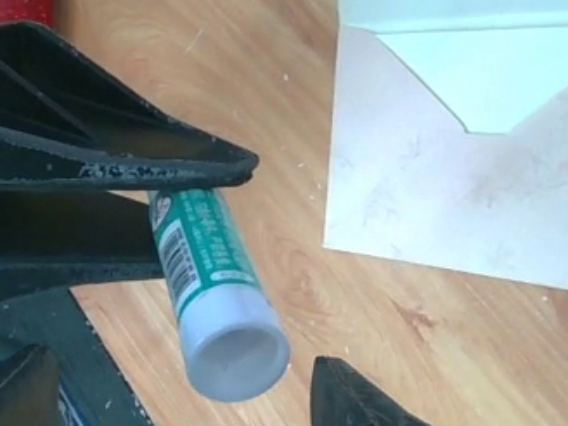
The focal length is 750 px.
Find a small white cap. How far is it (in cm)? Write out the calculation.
Position in the image: (236, 343)
Opposite edges: (219, 285), (247, 398)
Size in pixels = √((247 − 219)² + (398 − 285)²) = 116 px
Real size ≈ 2.3 cm
Distance = focal length × real size ÷ size in pixels = 750 × 2.3 ÷ 116 = 14.9 cm
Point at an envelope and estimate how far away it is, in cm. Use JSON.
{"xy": [532, 18], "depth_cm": 30.8}
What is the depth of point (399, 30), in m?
0.349
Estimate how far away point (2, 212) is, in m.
0.196
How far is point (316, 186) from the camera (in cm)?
39.3
